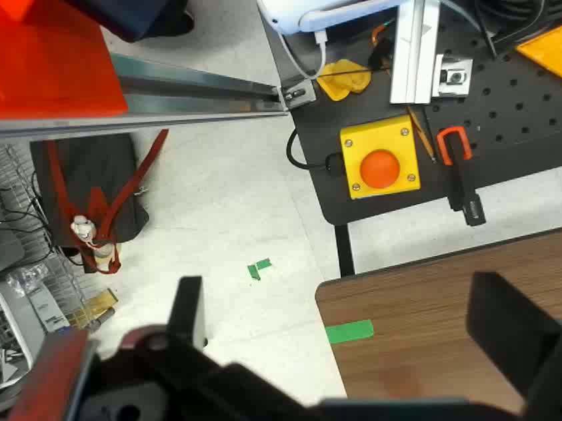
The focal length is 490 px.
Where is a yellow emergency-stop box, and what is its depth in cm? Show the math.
Position in the image: (379, 163)
Opposite edges: (344, 163), (415, 151)
Apparent size = √((415 - 344)² + (163 - 151)²) = 72 px
Real size ≈ 7.4 cm
Distance = focal length · real size / apparent size = 490 · 7.4 / 72 = 50.4 cm
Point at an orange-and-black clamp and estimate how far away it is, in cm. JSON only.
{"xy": [461, 180], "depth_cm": 53.0}
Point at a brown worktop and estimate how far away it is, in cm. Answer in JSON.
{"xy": [424, 300], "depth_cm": 61.0}
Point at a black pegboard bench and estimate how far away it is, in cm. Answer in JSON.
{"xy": [557, 127], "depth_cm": 51.4}
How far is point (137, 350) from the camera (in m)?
0.11
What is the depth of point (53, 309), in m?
1.51
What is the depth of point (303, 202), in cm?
136.7
